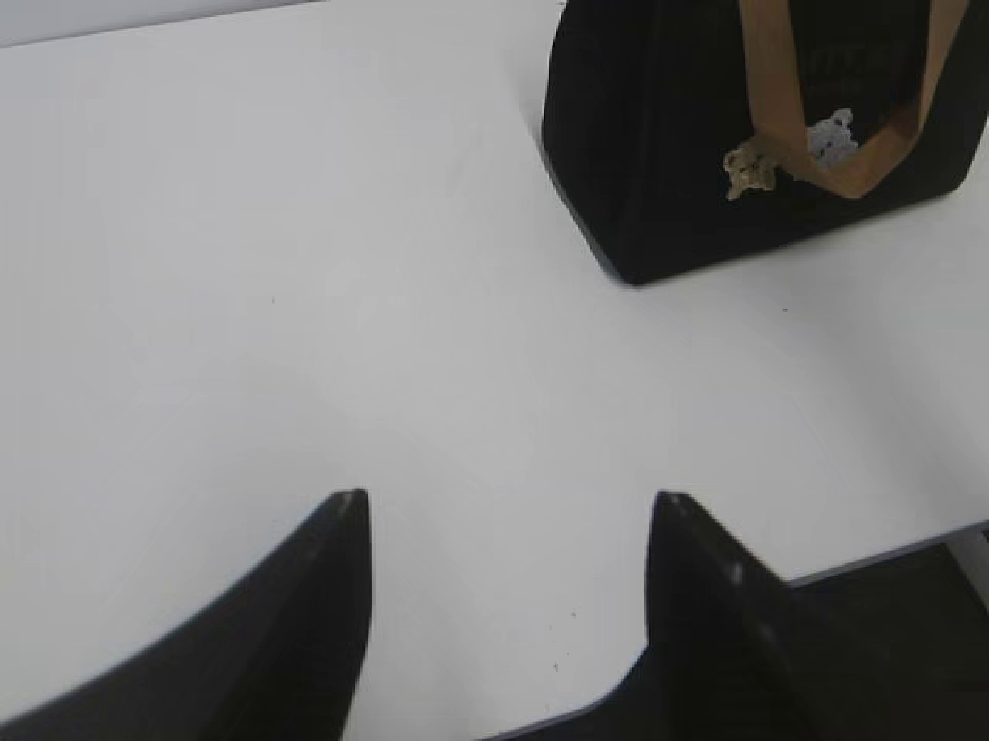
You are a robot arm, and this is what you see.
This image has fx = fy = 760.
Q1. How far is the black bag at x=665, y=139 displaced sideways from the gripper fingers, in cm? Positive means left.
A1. -7.5

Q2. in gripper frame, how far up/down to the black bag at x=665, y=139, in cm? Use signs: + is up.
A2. 3.9

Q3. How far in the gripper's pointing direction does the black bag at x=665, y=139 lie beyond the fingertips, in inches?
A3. 10.8

